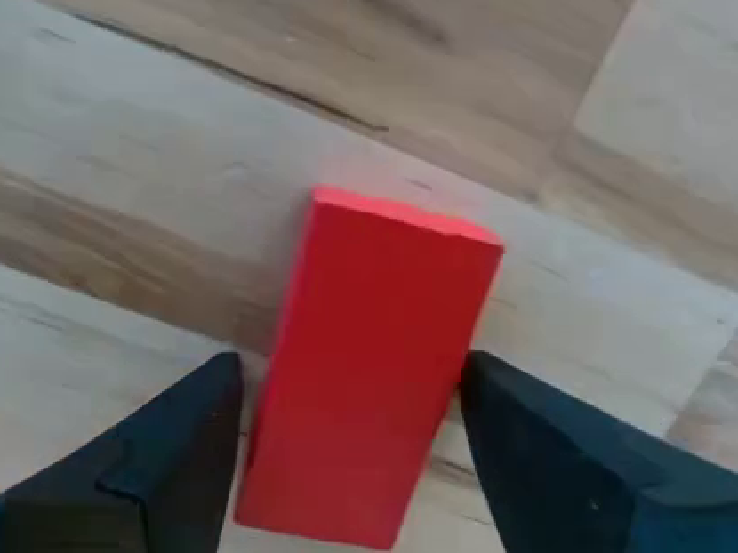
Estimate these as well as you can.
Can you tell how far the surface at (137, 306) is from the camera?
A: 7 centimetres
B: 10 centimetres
B

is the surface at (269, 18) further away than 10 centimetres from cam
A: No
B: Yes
A

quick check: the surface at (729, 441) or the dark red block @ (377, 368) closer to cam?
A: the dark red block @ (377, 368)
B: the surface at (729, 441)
A

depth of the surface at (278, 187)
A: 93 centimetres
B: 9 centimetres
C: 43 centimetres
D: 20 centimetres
B

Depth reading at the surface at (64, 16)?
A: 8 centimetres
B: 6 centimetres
A

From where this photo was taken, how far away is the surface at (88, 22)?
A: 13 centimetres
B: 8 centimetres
B

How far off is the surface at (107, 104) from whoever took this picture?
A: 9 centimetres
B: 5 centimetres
A

